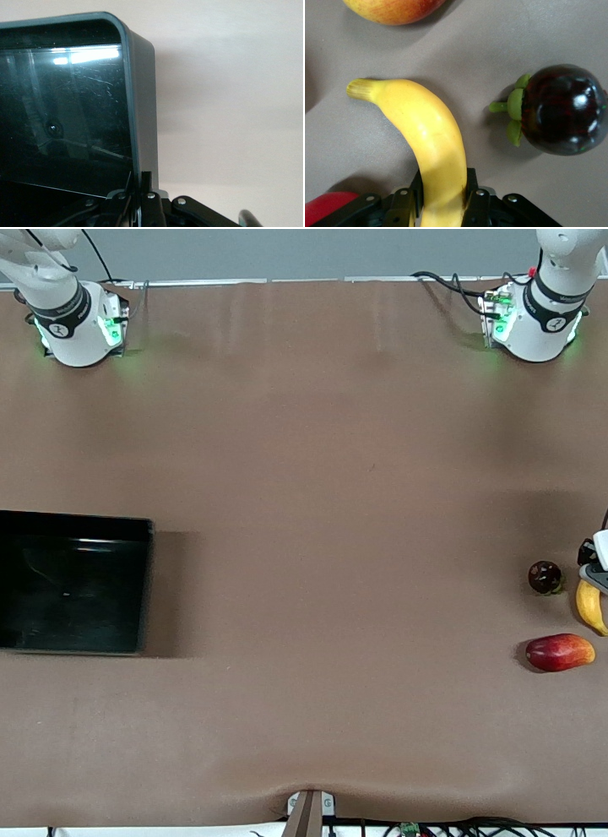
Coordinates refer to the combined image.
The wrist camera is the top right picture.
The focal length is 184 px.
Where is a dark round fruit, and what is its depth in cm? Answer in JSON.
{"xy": [563, 109], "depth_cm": 10.7}
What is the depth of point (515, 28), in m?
0.15
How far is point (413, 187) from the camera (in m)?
0.13
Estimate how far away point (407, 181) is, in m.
0.17
